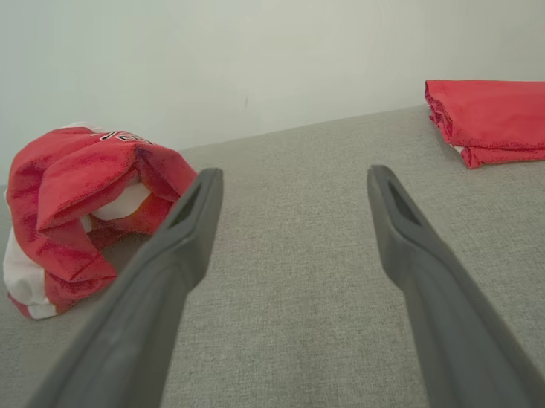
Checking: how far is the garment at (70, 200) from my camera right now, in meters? ~0.219 m
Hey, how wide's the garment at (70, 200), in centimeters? ~13.6 cm
